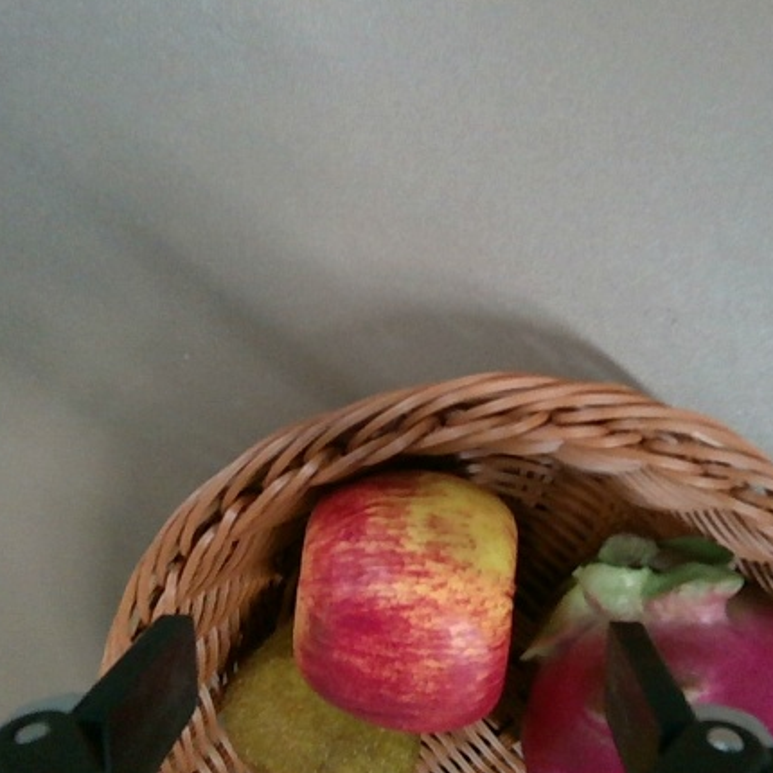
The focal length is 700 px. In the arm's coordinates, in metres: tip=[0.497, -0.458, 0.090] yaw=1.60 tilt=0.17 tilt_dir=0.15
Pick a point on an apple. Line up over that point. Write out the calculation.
Apple: pixel (405, 595)
Where the gripper would land: (403, 640)
Offset right in the image ≈ 0.000 m
Offset up in the image ≈ 0.010 m
Image right, in the arm's axes = (cos(yaw), sin(yaw)) = (cos(1.60), sin(1.60)) = (-0.029, 1.000)
Image up, in the arm's axes = (-sin(yaw), cos(yaw)) = (-1.000, -0.029)
Move = offset right × image right + offset up × image up = 0.000 × (-0.029, 1.000) + 0.010 × (-1.000, -0.029) = (-0.010, 0.000) m
Target = tip + move = (0.497, -0.458) + (-0.010, 0.000) = (0.487, -0.458) m
Distance to move = √((-0.010)² + 0.000²) = 0.010 m
Already lined up (within 0.02 m)? 0.010 < 0.02, so yes
